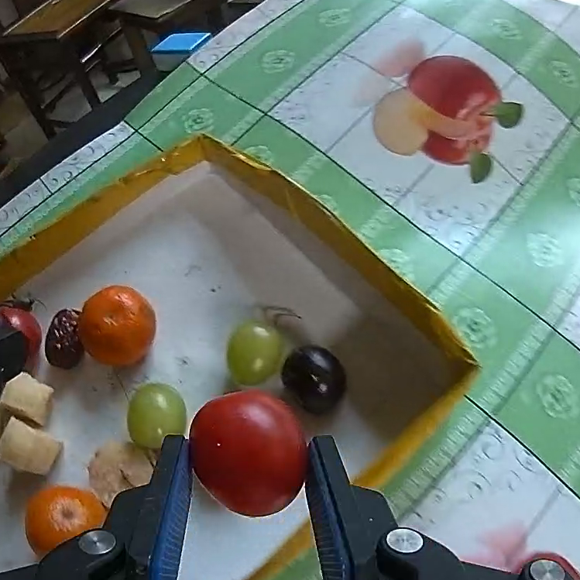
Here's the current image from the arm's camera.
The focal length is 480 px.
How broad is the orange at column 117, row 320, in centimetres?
Around 3 centimetres, I'd say.
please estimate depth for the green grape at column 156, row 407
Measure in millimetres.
Maybe 190 millimetres.
